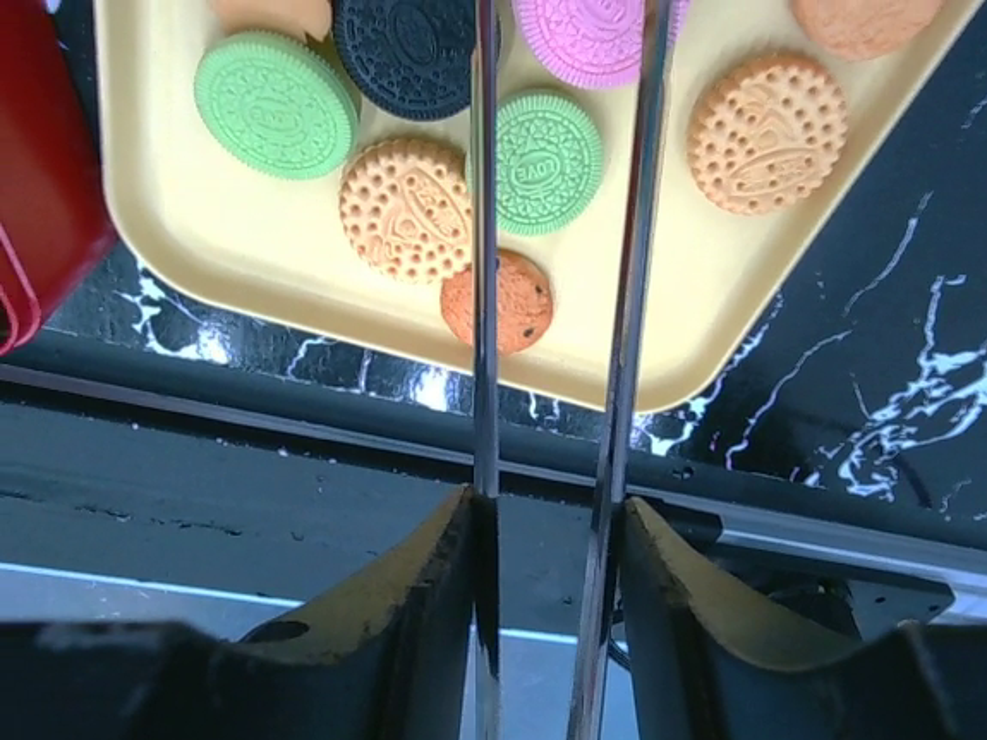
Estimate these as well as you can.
Q: Pushing the black cookie at pixel column 405, row 50 in a straight line until it touches the pink cookie at pixel column 586, row 42: which way does the black cookie at pixel column 405, row 50 travel in the camera's view, right or left?
A: right
Q: To move the black cookie at pixel column 405, row 50 onto the spot of the pink cookie at pixel column 586, row 42 by the shortest path, which way does it go in the image, left or right?
A: right
